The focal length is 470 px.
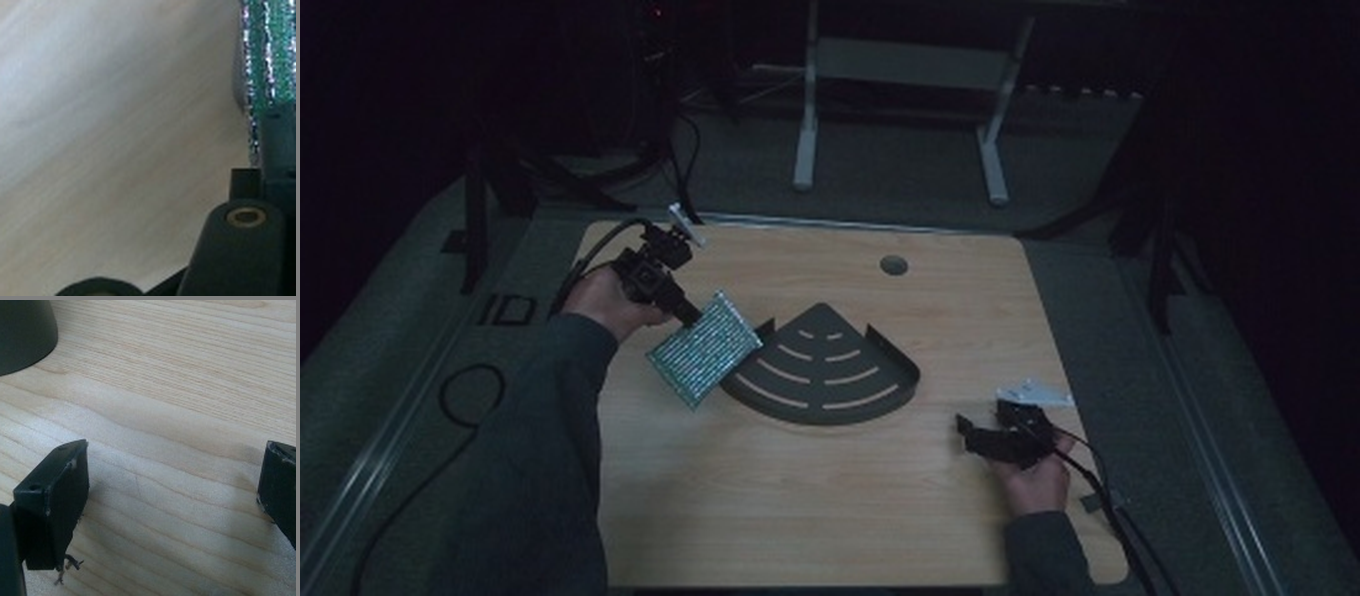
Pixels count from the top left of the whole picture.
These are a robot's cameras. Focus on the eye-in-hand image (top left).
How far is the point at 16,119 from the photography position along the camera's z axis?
255mm

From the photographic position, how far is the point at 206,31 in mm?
245

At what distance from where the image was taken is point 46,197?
25.5 cm

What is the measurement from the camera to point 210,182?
0.247 m

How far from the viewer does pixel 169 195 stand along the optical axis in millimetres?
249

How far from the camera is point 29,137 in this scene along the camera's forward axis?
0.835 feet

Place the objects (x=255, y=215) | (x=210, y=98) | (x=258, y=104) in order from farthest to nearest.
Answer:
1. (x=210, y=98)
2. (x=258, y=104)
3. (x=255, y=215)

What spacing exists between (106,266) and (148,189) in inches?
1.75

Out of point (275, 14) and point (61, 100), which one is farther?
point (61, 100)

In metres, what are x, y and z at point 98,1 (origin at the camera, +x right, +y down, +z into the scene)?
(-0.024, -0.075, 0.249)

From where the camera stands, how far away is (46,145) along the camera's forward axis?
0.254 m

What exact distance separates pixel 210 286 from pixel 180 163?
189 millimetres

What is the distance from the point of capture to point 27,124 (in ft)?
0.834

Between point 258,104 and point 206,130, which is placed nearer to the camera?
point 258,104

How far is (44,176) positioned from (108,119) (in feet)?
0.139

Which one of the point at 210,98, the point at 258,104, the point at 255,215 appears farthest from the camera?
the point at 210,98

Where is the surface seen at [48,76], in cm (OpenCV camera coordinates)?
(-4.8, -3.6, 25.3)

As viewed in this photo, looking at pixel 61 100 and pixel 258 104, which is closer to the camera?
pixel 258 104

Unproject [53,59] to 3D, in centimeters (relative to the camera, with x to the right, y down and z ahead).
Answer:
(-4.6, -4.5, 25.2)

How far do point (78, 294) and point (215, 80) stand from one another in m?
0.193

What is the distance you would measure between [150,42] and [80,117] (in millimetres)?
52

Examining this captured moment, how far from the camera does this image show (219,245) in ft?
0.223
